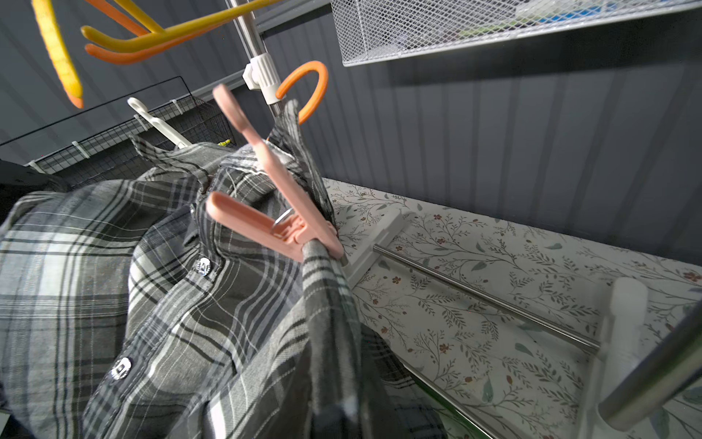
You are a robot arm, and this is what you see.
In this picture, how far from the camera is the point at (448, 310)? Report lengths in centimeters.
41.8
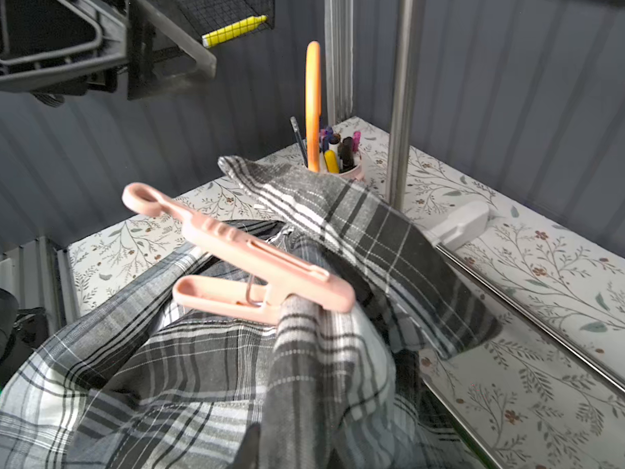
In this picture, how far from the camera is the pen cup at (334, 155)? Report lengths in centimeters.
52.3
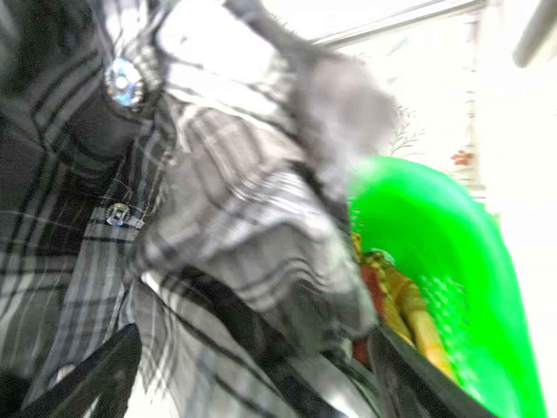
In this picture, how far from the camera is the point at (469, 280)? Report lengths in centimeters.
12.7
